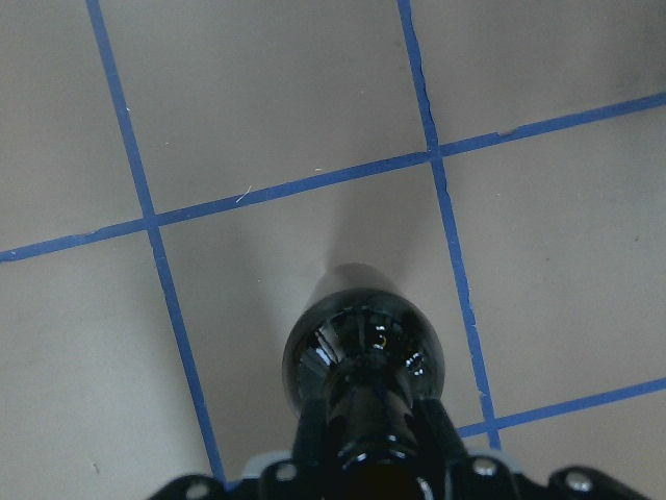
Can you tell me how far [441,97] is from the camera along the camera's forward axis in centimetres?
39.3

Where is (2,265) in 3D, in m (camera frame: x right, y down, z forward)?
(-0.282, 0.015, 0.401)

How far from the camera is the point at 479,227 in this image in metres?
0.403

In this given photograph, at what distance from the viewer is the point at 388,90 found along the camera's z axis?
0.392 metres

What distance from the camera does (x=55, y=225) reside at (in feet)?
1.307

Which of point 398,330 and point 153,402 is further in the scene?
point 153,402

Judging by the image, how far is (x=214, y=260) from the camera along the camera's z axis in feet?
1.322

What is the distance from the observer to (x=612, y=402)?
1.376 feet

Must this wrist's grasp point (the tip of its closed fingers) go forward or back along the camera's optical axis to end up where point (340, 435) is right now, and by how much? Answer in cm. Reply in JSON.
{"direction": "back", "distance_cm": 2.9}

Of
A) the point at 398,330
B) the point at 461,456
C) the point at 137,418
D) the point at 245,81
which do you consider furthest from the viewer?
the point at 137,418

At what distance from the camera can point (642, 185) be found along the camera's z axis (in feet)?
1.319

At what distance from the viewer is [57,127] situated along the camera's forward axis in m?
0.391

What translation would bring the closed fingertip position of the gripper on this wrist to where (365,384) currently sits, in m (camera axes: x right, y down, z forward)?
(-0.002, -0.013, 0.003)

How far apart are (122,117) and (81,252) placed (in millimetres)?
117

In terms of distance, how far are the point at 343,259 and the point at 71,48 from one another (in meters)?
0.279

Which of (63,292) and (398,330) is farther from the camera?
(63,292)

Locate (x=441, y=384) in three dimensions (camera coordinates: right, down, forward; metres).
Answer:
(0.045, 0.061, 0.212)

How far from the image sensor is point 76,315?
15.97 inches

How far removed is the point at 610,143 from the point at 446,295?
0.607ft

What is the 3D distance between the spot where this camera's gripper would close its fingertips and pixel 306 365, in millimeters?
49

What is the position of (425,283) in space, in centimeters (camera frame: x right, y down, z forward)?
(7.3, 3.1, 40.7)

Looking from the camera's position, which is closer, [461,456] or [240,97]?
[461,456]

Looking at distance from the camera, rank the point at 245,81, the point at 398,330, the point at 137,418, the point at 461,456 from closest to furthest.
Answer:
the point at 461,456, the point at 398,330, the point at 245,81, the point at 137,418

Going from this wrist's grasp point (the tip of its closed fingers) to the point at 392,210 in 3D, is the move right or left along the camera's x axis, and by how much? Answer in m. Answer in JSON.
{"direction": "right", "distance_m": 0.034}

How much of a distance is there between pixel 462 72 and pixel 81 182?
32.5 cm

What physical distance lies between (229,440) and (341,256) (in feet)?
0.615

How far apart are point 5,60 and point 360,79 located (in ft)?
0.943
